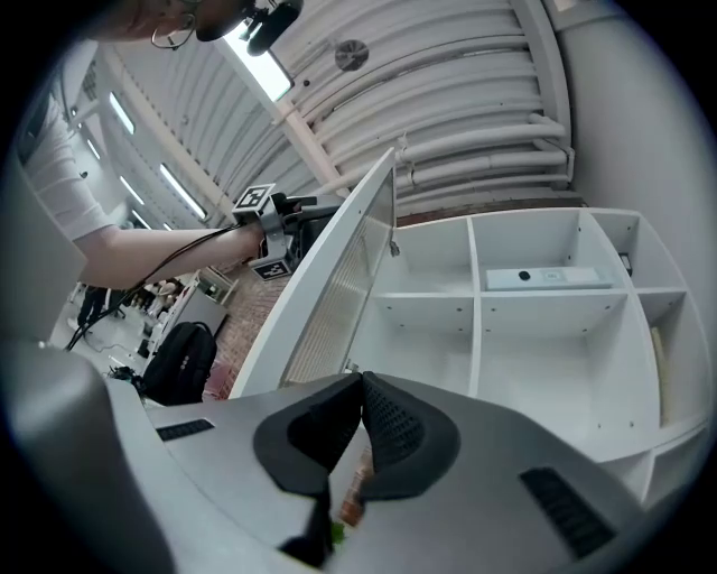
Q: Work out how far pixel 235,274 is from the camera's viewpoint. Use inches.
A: 123.7 inches.
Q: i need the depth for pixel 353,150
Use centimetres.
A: 131.0 centimetres.
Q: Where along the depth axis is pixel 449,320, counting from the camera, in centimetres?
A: 47.0 centimetres.
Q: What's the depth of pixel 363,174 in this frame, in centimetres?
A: 109.5 centimetres.
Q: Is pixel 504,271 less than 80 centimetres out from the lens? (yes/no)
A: Yes.
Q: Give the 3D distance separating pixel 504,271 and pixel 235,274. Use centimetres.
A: 414.1 centimetres.
